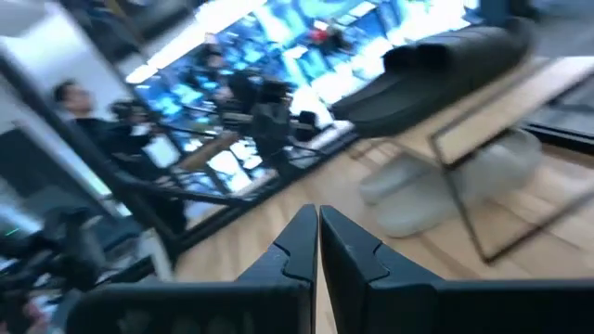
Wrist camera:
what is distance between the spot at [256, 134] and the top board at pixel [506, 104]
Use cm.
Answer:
38.6 centimetres.
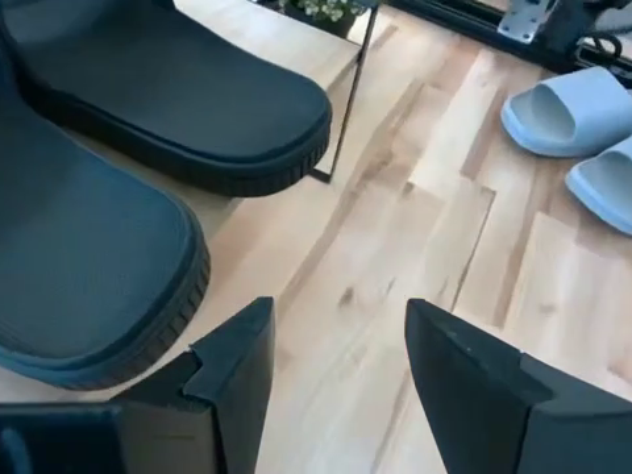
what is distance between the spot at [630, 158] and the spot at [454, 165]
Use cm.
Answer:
16.7 centimetres.
